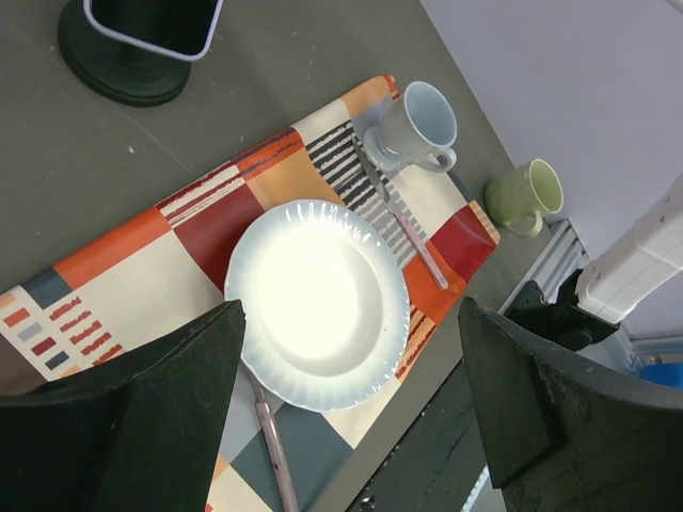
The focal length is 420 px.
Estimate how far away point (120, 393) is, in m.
0.072
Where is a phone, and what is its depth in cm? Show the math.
Position in the image: (176, 29)
Opposite edges: (97, 30), (213, 30)
Size in the image = 213 − 97 = 116 px
True size ≈ 7.4 cm
Distance = focal length × true size ÷ size in the image = 420 × 7.4 ÷ 116 = 26.8 cm
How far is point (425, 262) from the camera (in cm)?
55.5
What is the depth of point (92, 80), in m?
0.362
